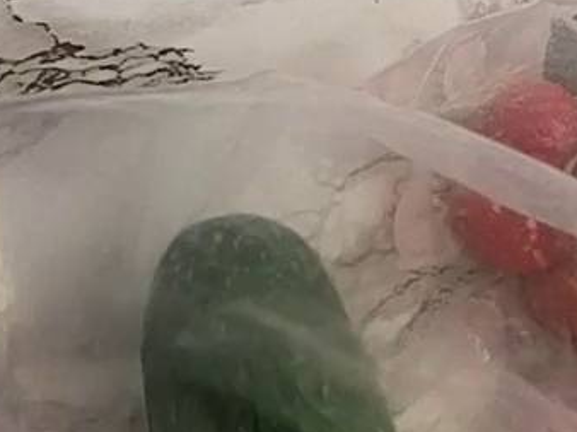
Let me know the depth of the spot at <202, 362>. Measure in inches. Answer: approximately 3.3 in
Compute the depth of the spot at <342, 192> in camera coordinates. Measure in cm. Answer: approximately 16.0 cm
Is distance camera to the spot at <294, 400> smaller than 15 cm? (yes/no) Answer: yes
